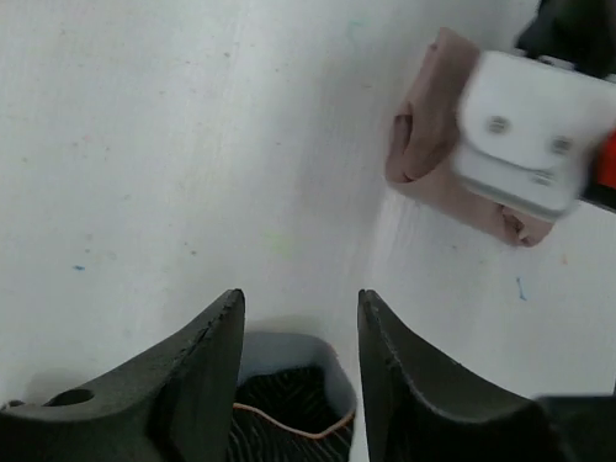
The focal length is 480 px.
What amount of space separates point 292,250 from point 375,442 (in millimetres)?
192

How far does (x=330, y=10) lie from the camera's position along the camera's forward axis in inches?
11.46

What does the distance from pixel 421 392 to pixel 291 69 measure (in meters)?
0.249

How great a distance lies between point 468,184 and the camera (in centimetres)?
17.0

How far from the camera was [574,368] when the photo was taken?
31.1 cm

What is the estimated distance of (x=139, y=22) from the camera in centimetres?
27.9

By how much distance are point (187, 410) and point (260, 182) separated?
213 millimetres

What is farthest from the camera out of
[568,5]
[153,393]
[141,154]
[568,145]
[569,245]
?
[569,245]

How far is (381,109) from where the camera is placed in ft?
0.969

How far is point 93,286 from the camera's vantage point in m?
0.276

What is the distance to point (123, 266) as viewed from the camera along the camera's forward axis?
0.278 metres

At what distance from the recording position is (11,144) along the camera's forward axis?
0.890 feet

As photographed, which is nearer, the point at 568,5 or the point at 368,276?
the point at 568,5

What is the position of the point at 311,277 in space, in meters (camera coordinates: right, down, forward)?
(0.002, 0.028, 0.291)

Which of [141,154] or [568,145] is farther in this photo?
[141,154]

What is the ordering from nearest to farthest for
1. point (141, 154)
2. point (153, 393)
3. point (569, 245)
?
point (153, 393), point (141, 154), point (569, 245)

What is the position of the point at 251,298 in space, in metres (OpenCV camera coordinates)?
(-0.033, 0.040, 0.286)

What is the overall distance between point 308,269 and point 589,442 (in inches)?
10.21

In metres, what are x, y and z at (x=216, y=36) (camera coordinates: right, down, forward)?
(-0.054, -0.115, 0.283)

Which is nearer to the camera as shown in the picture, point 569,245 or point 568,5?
point 568,5

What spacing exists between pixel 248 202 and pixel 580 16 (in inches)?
7.47

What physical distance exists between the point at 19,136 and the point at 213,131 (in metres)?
0.107

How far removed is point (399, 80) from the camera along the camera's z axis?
29.7cm
